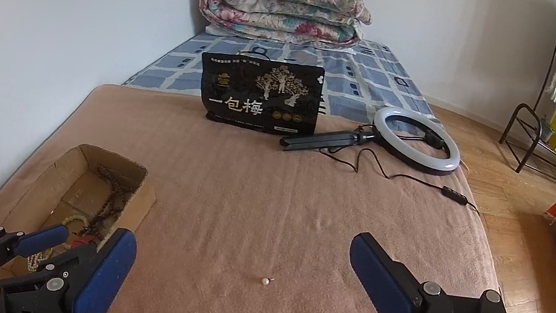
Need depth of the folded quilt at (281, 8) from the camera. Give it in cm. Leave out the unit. 98
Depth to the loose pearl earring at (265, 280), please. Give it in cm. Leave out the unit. 29
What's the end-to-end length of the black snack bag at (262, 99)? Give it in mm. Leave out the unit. 239
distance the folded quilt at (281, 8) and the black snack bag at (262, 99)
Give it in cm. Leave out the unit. 73
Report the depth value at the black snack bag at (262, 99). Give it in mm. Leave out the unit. 490
